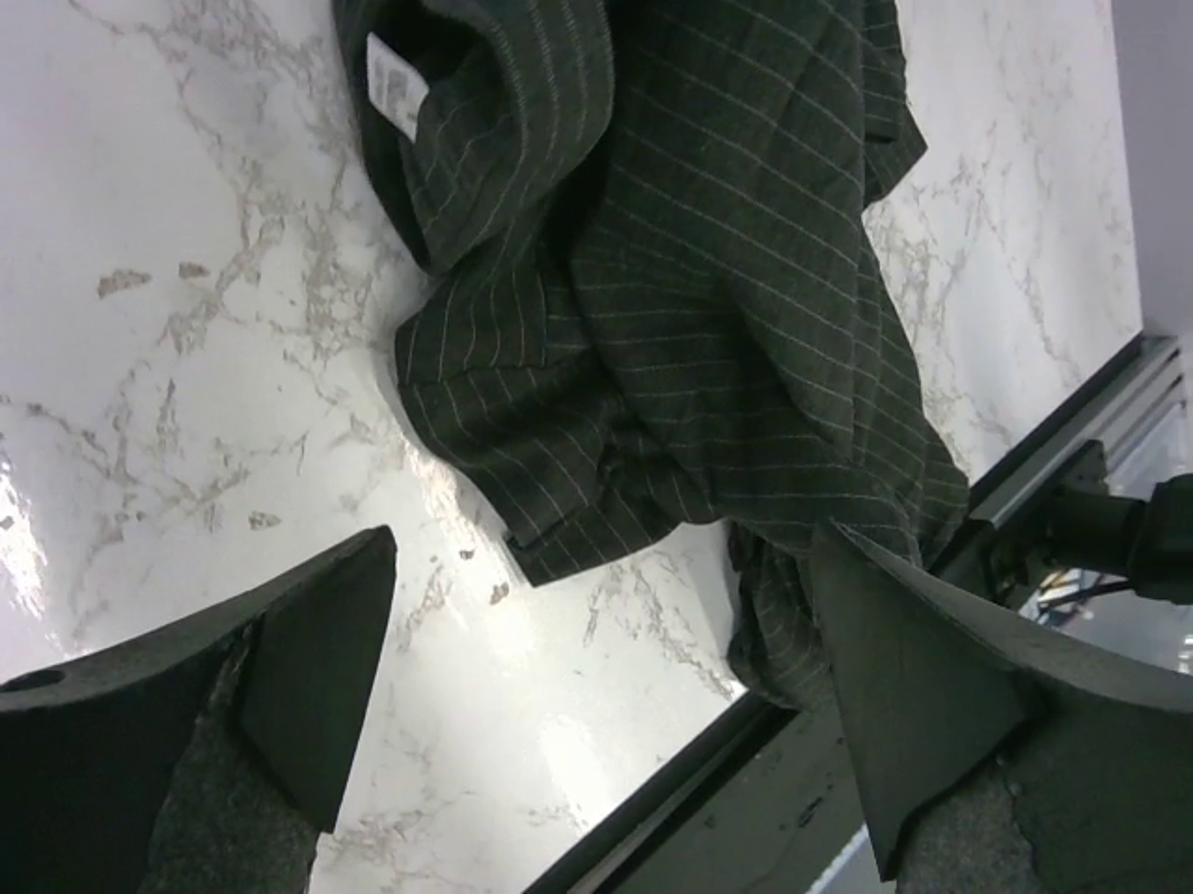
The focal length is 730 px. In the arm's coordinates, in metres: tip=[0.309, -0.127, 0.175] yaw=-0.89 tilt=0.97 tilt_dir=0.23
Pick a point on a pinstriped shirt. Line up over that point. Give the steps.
Pinstriped shirt: at (707, 280)
Where the gripper would land: (382, 482)
Error right in the picture ≈ 0.092 m
Error up in the picture ≈ 0.074 m
Picture right, in the arm's axes = (cos(yaw), sin(yaw)) = (cos(-0.89), sin(-0.89)) = (0.629, -0.777)
Picture up, in the arm's axes = (-sin(yaw), cos(yaw)) = (0.777, 0.629)
Move = error right × picture right + error up × picture up = 0.092 × (0.629, -0.777) + 0.074 × (0.777, 0.629) = (0.115, -0.025) m
Target = tip + move = (0.309, -0.127) + (0.115, -0.025) = (0.424, -0.152) m
Distance to move = √(0.115² + (-0.025)²) = 0.118 m
Lined up already (within 0.02 m)? 0.118 ≥ 0.02, so no
